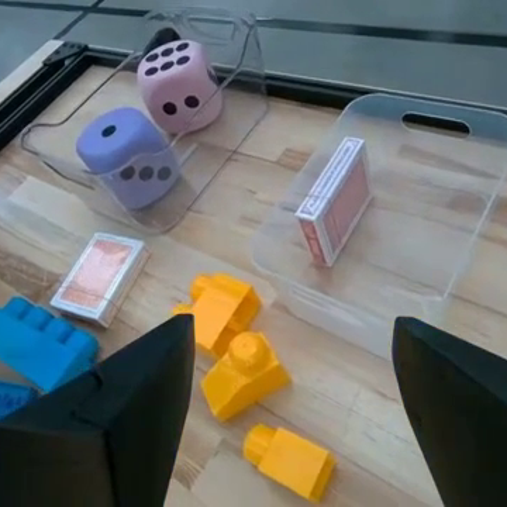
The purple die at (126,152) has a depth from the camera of 45.7 cm.
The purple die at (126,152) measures 7.6 cm across.
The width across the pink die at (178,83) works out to 8.4 cm.
